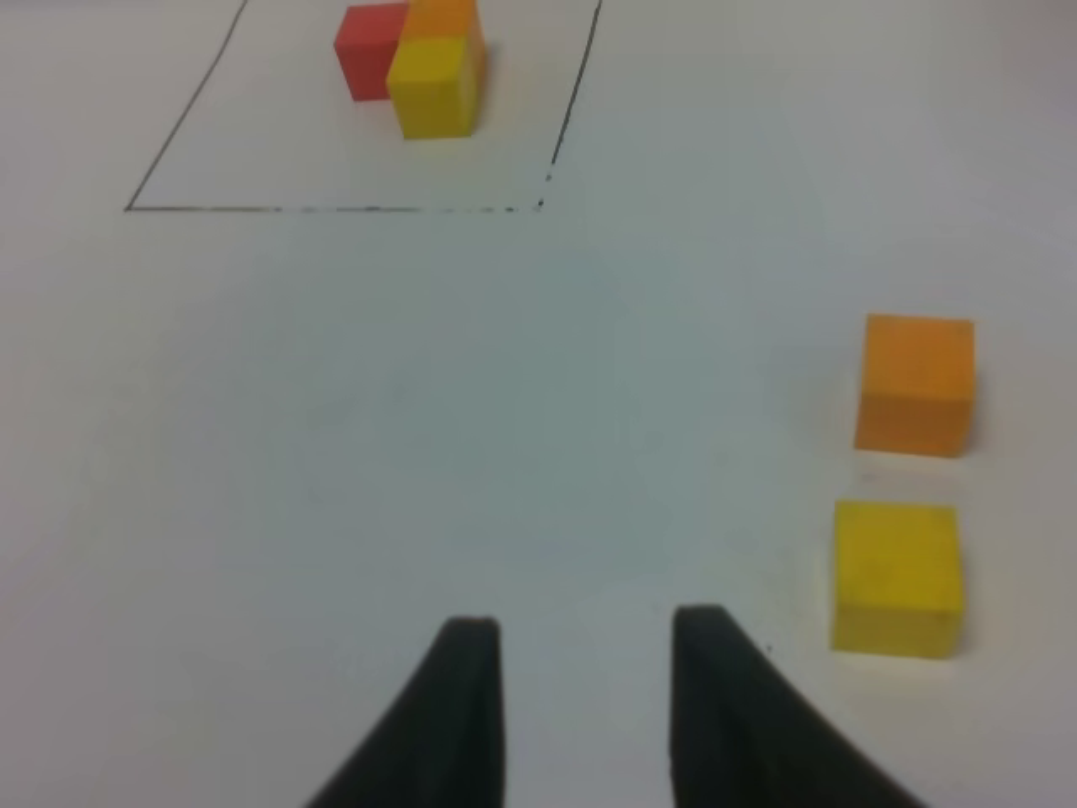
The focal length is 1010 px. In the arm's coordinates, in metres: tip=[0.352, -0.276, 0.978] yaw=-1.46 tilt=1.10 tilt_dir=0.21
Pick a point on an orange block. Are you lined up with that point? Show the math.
Orange block: at (917, 384)
Where the gripper would land if it went straight down: below the picture
Offset right in the picture ≈ 0.106 m
Offset up in the picture ≈ 0.204 m
Picture right, in the arm's axes = (cos(yaw), sin(yaw)) = (cos(-1.46), sin(-1.46)) = (0.111, -0.994)
Picture up, in the arm's axes = (-sin(yaw), cos(yaw)) = (0.994, 0.111)
Move = offset right · picture right + offset up · picture up = 0.106 · (0.111, -0.994) + 0.204 · (0.994, 0.111) = (0.215, -0.083) m
Goal = tip + move = (0.352, -0.276) + (0.215, -0.083) = (0.567, -0.359) m
Distance to move = √(0.215² + (-0.083)²) = 0.230 m
Lined up (within 0.02 m)? 0.230 ≥ 0.02, so no
